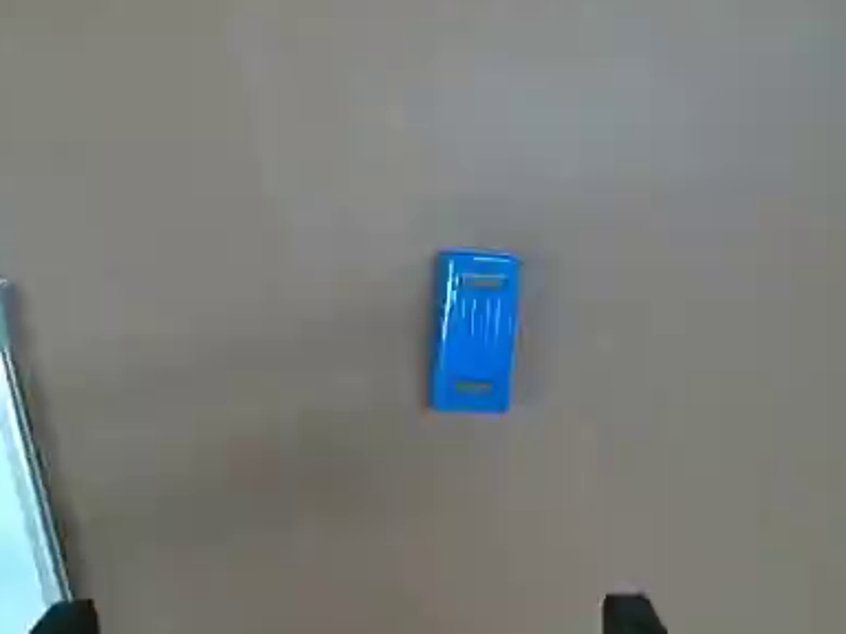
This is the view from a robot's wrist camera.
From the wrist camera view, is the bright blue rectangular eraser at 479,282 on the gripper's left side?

no

